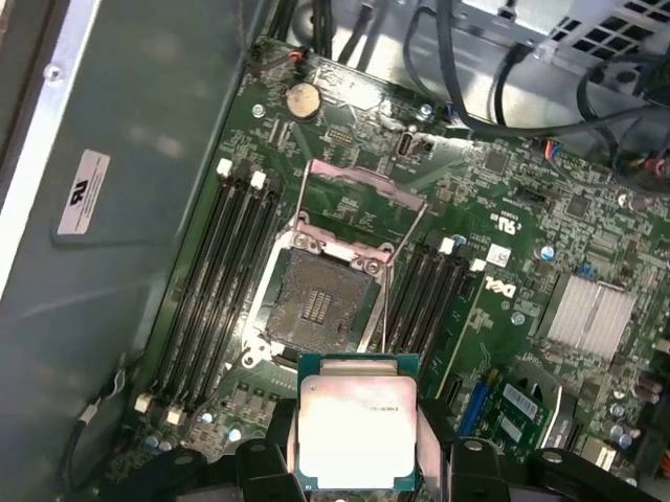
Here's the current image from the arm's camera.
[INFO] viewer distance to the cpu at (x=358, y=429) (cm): 15.0
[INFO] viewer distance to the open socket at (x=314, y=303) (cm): 25.5
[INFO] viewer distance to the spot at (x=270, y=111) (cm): 25.1
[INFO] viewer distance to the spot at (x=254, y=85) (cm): 25.0
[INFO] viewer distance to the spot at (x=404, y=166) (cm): 25.4
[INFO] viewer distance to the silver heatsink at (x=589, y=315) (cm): 24.7
